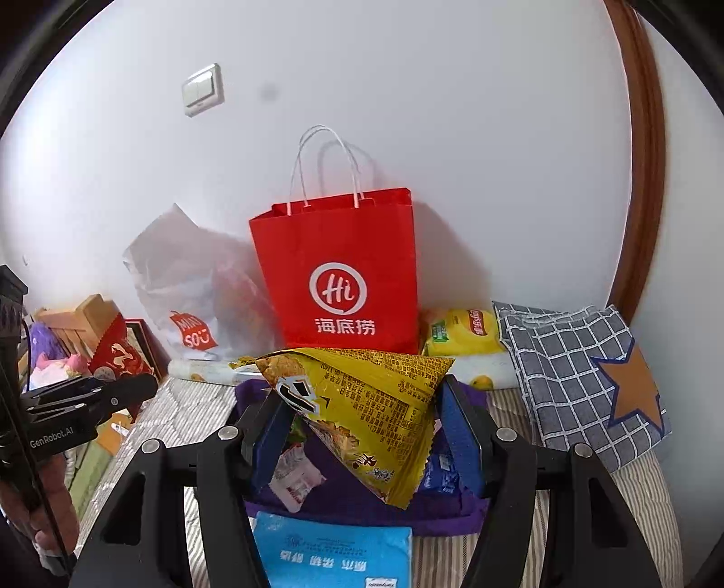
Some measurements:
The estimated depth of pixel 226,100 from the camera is 32.9 cm.
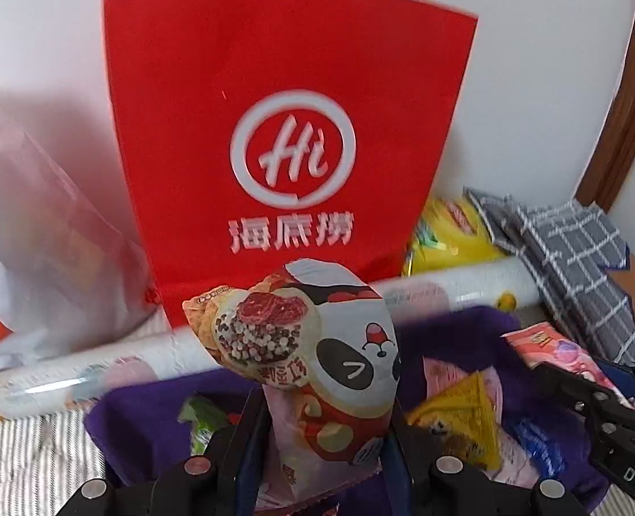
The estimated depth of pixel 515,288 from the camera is 32.6 cm.
